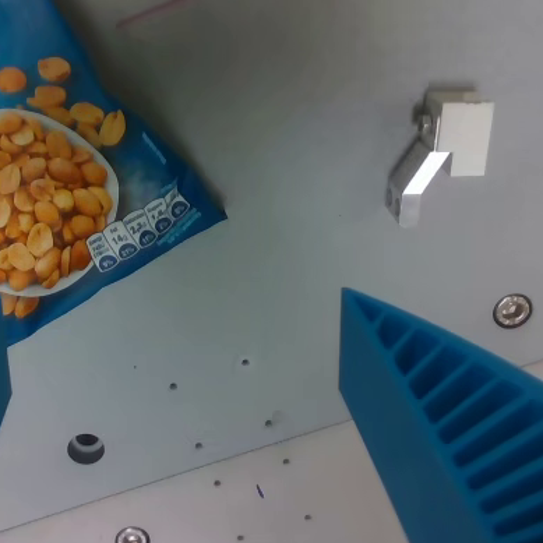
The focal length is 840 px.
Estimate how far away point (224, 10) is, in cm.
33.0
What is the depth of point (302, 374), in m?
0.402
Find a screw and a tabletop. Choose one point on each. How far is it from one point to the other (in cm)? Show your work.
Screw: at (512, 311), depth ≈ 39.0 cm
Tabletop: at (314, 229), depth ≈ 37.1 cm
Difference across the image ≈ 10.1 cm
Depth difference = 39.0 - 37.1 = 1.9 cm
Total distance = sqrt(difference across the image^2 + depth difference^2) = sqrt(10.1^2 + 1.9^2) = 10.3 cm
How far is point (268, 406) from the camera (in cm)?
40.9
